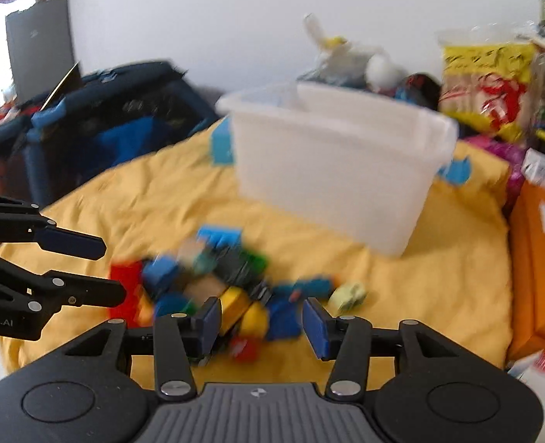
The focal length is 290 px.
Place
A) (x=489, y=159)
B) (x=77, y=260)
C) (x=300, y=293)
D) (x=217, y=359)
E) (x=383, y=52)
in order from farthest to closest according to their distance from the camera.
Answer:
(x=383, y=52), (x=489, y=159), (x=77, y=260), (x=300, y=293), (x=217, y=359)

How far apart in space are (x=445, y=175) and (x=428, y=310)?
0.137 metres

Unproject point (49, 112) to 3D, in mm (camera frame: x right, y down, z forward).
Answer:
(-463, -238, 439)

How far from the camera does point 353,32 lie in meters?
0.677

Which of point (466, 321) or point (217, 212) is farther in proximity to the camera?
point (217, 212)

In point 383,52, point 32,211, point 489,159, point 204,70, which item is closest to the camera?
point 32,211

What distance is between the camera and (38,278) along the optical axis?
11.1cm

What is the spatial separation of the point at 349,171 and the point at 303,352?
17.9 cm

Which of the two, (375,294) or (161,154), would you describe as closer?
(375,294)

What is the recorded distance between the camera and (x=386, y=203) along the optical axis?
279 mm

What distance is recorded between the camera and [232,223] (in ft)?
1.195

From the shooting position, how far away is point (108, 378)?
51 millimetres

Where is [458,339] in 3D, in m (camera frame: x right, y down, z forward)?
(0.178, 0.109, 0.215)

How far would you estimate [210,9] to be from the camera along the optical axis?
2.835 ft

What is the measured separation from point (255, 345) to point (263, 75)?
3.144 ft

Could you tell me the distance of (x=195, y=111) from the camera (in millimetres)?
904

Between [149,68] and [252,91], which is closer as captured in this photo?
[252,91]

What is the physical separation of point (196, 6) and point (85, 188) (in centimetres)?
91.6

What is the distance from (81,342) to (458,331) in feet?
0.961

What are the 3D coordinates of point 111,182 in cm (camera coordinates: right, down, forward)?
(-28.2, -7.1, 45.0)

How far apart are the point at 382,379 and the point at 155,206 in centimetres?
35.3

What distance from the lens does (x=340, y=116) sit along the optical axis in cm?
41.7

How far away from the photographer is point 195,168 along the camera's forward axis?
1.556ft
